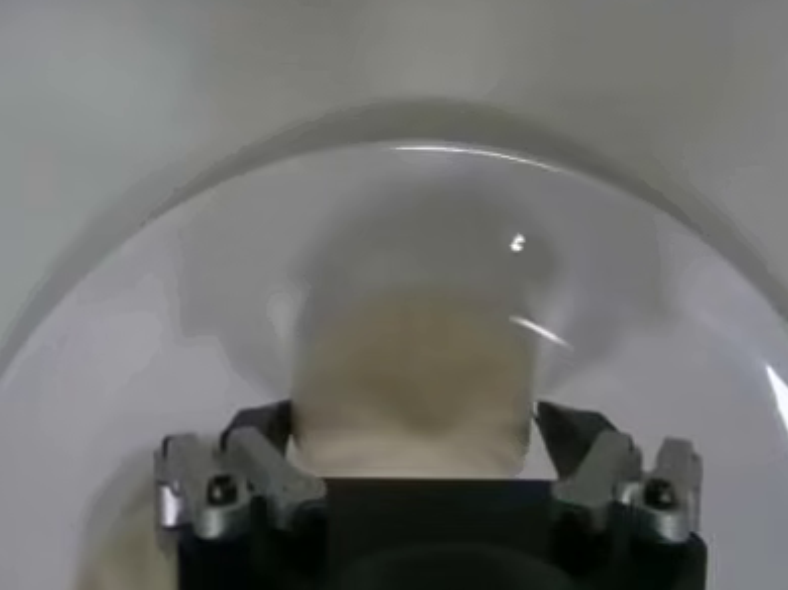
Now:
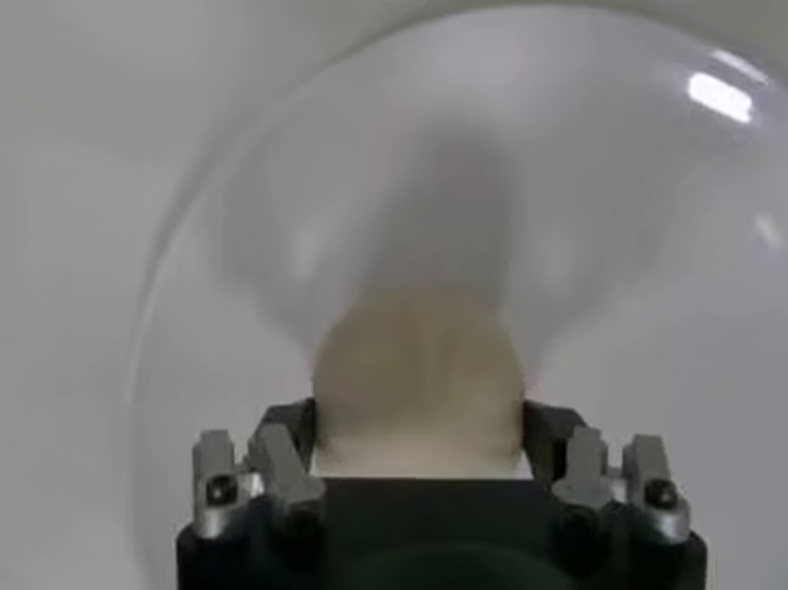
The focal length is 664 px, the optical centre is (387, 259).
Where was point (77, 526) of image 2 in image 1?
out of view
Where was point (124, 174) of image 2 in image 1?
out of view
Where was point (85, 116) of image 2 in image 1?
out of view
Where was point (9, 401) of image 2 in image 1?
out of view
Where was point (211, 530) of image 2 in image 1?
on the gripper
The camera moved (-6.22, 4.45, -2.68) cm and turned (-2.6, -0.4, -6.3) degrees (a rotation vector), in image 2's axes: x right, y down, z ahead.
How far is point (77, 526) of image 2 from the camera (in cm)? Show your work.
Same point in image 1: out of view, so can't triangulate
Depth ≈ 26.1 cm
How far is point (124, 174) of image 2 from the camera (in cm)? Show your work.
Same point in image 1: out of view, so can't triangulate
Depth ≈ 26.7 cm
